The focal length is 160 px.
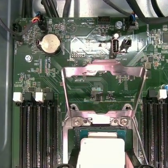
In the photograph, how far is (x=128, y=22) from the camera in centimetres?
15.7

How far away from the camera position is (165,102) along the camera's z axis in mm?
152

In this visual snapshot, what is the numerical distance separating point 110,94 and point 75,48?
0.06m

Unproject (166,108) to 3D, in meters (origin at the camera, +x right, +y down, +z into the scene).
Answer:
(0.082, 0.024, 0.153)

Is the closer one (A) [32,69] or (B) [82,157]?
(B) [82,157]

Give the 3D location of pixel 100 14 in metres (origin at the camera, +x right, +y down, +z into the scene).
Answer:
(0.019, -0.080, 0.183)

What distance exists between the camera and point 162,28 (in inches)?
6.47

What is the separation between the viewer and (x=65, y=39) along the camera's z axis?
0.553 feet

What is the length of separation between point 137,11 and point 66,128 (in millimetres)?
128

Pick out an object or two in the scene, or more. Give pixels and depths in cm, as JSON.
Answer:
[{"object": "cpu", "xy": [101, 157], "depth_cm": 14.5}]

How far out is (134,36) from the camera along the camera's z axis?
0.542 ft

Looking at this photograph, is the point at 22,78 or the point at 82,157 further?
the point at 22,78

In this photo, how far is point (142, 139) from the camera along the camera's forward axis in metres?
0.15

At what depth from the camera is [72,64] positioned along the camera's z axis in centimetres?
16.6

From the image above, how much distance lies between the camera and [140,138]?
0.15 m

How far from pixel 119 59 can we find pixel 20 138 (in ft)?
0.42

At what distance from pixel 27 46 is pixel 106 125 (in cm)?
11.5
